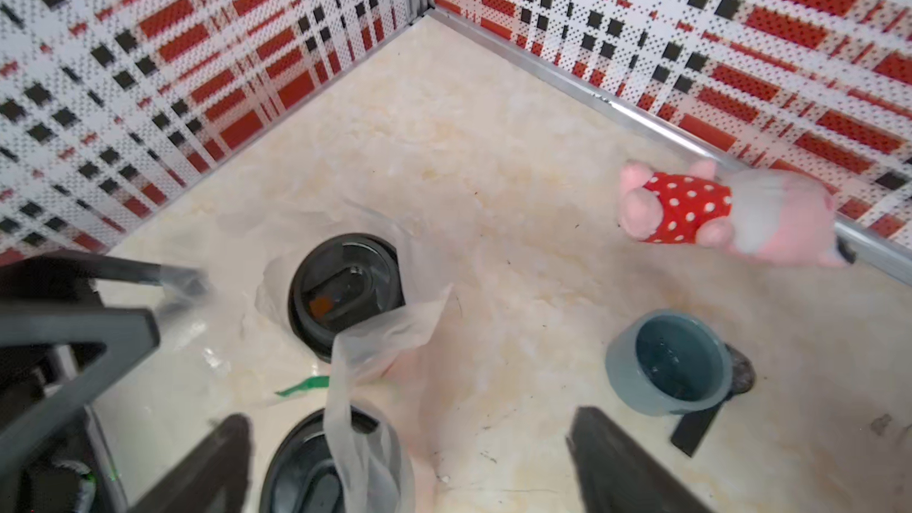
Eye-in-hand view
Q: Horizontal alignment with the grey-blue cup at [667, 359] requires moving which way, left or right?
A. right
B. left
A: A. right
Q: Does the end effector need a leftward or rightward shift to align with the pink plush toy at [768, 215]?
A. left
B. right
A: B. right
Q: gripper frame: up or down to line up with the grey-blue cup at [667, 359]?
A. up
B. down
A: B. down
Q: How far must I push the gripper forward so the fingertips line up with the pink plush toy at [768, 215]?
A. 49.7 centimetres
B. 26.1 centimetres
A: B. 26.1 centimetres
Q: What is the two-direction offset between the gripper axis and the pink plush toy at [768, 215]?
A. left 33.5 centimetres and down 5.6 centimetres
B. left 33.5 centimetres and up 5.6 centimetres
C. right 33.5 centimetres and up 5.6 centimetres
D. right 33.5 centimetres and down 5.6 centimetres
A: D. right 33.5 centimetres and down 5.6 centimetres
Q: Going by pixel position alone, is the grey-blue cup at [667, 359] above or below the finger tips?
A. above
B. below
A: A. above
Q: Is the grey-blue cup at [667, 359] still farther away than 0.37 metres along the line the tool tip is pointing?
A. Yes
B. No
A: B. No
